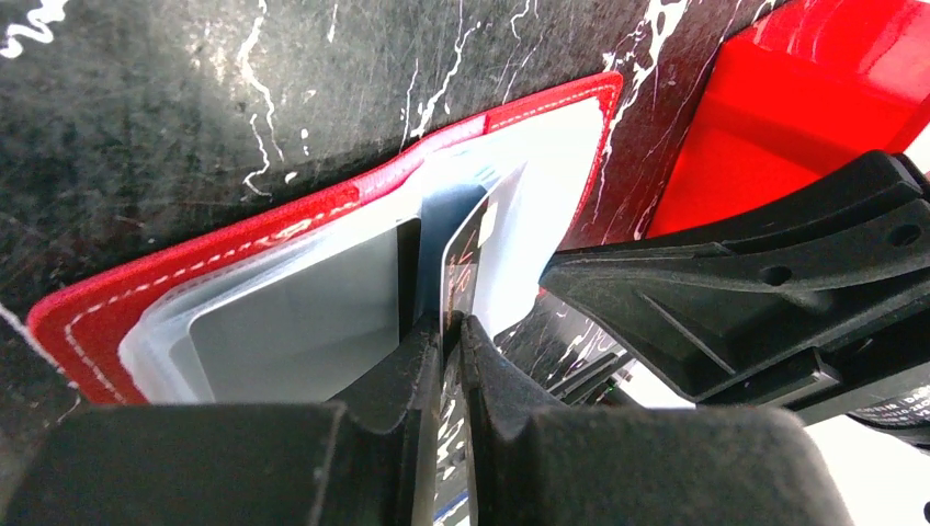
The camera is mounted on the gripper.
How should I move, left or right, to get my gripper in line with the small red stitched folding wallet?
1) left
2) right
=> 1
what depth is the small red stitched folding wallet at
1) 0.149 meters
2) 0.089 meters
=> 2
